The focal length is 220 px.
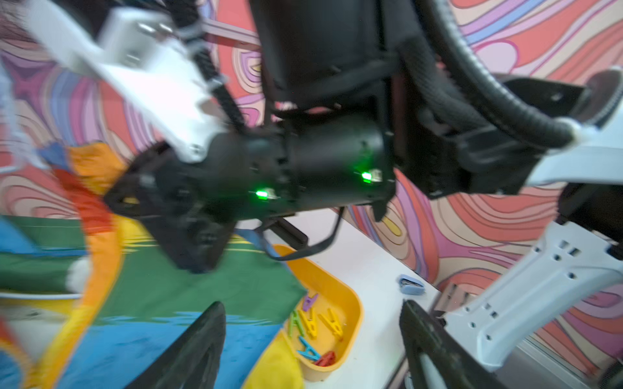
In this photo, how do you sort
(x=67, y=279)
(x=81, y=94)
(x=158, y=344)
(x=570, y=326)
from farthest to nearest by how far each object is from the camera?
1. (x=81, y=94)
2. (x=570, y=326)
3. (x=67, y=279)
4. (x=158, y=344)

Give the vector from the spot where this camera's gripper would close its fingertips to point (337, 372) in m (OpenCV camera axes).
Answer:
(0.042, 0.241, 0.280)

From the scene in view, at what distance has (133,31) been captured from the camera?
97mm

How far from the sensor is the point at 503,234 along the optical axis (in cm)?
49.6

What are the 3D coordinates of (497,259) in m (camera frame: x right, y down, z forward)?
(0.437, 0.151, 0.515)

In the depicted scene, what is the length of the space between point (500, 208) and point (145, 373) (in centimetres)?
63.6

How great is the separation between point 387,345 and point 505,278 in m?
0.261

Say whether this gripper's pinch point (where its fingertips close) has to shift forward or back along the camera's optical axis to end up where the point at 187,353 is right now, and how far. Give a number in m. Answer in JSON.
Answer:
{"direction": "back", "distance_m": 0.027}

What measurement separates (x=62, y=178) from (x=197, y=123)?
0.117m

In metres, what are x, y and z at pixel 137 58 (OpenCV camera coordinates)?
(-0.083, -0.059, 0.103)

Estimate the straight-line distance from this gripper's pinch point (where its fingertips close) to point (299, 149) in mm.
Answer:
76

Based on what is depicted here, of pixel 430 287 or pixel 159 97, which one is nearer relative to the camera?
pixel 159 97

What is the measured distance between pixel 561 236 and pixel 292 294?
303mm

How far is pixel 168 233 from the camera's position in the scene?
112mm

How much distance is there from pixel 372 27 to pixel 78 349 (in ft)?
0.821

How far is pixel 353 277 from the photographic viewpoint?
0.560 meters

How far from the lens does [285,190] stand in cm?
12.4

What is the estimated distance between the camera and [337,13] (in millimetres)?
84

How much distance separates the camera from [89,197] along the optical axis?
0.160m

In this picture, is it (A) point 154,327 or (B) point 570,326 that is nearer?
(A) point 154,327

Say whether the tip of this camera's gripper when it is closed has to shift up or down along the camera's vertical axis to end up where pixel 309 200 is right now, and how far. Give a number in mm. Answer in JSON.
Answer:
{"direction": "up", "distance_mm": 46}

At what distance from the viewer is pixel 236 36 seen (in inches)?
24.86

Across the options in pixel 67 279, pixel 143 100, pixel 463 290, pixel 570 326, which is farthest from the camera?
pixel 463 290

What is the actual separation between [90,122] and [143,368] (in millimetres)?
623

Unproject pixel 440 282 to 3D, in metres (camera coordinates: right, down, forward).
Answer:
(0.367, 0.243, 0.626)

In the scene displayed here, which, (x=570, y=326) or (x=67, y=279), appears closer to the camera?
(x=67, y=279)

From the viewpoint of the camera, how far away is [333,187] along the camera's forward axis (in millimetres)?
122
